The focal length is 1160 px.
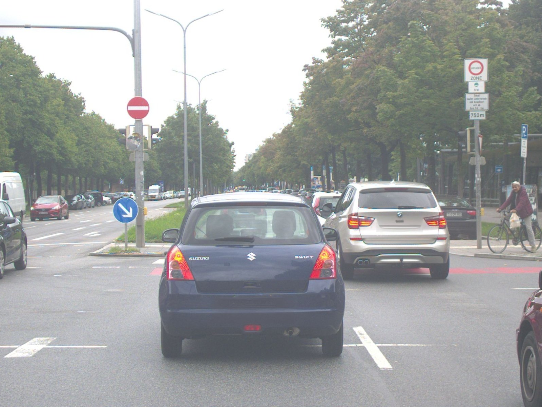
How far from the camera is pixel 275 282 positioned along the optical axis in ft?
31.8

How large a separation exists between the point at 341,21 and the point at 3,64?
24246 millimetres

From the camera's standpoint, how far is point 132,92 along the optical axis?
29604 millimetres

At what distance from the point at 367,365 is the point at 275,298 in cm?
110

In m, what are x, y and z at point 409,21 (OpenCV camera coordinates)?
(5.91, -7.69, 49.58)

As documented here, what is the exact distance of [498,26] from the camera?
43.2 metres

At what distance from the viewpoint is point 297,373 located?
32.1ft

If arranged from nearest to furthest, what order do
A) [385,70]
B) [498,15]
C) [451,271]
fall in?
[451,271], [498,15], [385,70]

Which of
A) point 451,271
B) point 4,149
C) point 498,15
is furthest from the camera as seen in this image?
point 4,149

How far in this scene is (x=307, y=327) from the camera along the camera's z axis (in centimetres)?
966

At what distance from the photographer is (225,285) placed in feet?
31.8

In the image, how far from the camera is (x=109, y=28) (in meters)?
29.6

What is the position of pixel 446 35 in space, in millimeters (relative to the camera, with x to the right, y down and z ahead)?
(7245, -6855, 47982)

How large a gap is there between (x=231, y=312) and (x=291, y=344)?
571 mm

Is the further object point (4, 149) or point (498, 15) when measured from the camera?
point (4, 149)

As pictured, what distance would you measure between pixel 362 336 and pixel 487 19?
33755 millimetres

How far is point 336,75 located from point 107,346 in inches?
2113

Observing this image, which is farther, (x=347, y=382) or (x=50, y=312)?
(x=50, y=312)

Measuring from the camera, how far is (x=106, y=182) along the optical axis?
2684 centimetres

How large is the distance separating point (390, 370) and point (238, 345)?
4.49ft

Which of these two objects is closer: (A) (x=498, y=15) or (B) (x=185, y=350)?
(B) (x=185, y=350)

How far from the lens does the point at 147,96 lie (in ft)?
96.9

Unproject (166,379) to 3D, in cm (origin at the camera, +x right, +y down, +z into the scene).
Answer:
(-86, 143, 954)
